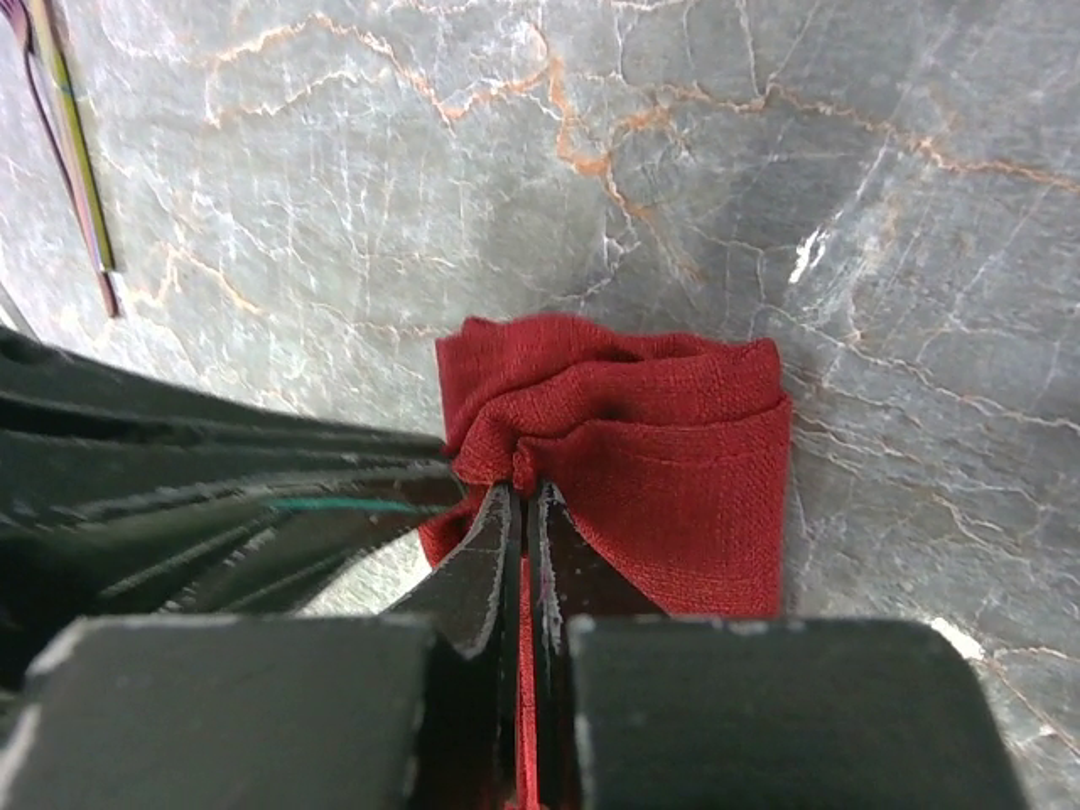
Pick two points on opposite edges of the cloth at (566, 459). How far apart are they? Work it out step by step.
Physical span ≈ 7.0 cm
Edge pixels: (448, 449), (785, 479)
Apparent span = √((785 - 448)² + (479 - 449)²) = 338 px
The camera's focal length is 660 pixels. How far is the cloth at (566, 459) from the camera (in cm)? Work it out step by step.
Distance = focal length · physical span / apparent span = 660 · 7.0 / 338 = 13.7 cm
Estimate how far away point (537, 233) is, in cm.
16.8
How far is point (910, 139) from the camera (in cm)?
11.3
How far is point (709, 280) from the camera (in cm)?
14.1
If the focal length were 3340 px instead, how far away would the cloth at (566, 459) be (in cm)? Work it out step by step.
Distance = focal length · physical span / apparent span = 3340 · 7.0 / 338 = 69.2 cm
